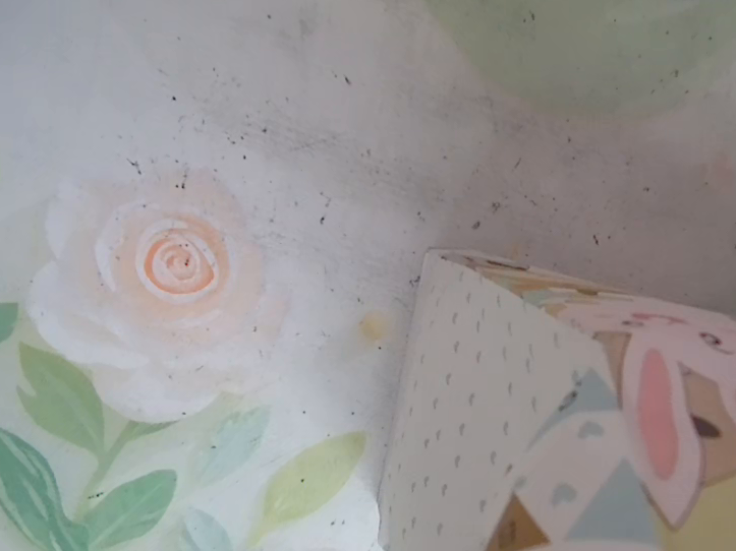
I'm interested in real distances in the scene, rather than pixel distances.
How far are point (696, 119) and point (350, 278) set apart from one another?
176 mm

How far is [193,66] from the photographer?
29.1 centimetres

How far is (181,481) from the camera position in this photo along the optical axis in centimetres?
29.9

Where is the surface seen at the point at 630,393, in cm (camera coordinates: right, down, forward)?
(4.6, 1.9, 11.4)

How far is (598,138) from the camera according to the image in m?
0.305

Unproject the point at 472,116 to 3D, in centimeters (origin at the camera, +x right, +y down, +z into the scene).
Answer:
(4.7, -6.4, 30.0)

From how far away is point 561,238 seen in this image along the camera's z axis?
30.6 centimetres

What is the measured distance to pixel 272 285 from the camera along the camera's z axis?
0.297 metres

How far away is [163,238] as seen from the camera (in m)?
0.293

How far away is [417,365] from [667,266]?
0.439ft

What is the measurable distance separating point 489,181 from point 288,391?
0.401ft

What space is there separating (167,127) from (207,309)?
68 mm

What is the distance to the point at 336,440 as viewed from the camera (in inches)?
11.94

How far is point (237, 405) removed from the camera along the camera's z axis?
29.9 centimetres

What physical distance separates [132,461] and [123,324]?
53 millimetres

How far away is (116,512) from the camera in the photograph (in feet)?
0.978

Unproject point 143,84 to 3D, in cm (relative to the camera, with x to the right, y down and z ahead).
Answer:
(-8.3, -6.8, 29.0)

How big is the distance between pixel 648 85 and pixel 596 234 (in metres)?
0.068
